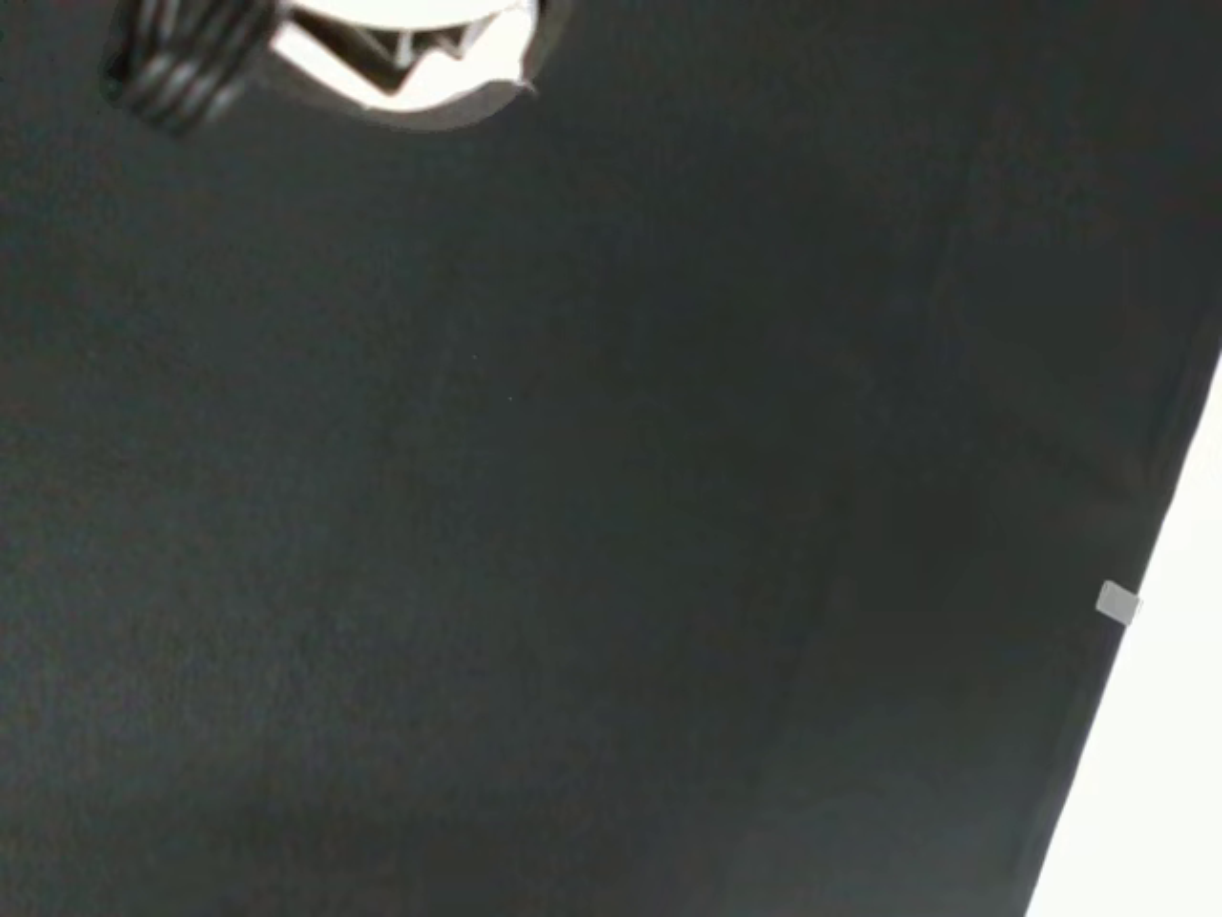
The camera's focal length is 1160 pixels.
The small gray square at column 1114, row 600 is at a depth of 667 mm.
